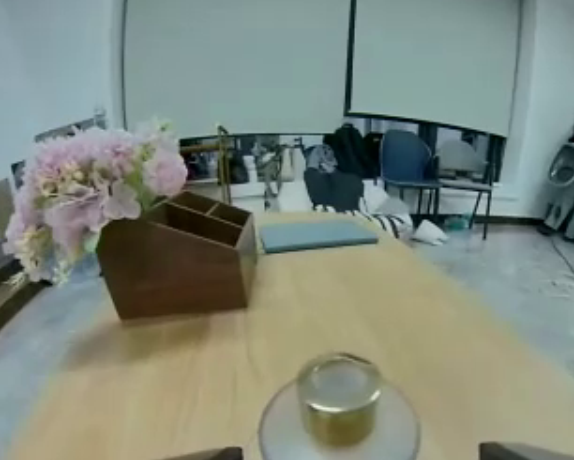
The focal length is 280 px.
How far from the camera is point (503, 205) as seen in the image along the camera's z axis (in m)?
2.413

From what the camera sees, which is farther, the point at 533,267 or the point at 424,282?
the point at 533,267

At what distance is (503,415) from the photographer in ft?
0.470

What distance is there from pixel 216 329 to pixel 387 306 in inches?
7.81

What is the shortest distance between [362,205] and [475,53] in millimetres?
1895

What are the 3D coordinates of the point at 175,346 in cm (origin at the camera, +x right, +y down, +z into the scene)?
(-11.6, 11.0, 26.9)

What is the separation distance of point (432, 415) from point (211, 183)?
2.129 meters

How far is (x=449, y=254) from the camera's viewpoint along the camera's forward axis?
1.751m

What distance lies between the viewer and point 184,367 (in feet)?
0.789

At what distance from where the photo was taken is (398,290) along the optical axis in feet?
1.169

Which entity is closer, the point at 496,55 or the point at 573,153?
the point at 573,153

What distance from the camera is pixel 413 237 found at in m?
2.045

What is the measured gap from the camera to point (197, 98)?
2290mm

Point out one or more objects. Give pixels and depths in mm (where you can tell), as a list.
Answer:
- wooden organiser box (181, 260): 305 mm
- bottle (338, 447)

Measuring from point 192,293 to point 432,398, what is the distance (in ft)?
0.881

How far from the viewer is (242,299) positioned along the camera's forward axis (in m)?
0.325

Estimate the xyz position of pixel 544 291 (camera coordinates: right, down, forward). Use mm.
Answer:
(1446, 276, 1169)

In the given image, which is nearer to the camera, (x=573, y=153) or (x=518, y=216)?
(x=573, y=153)
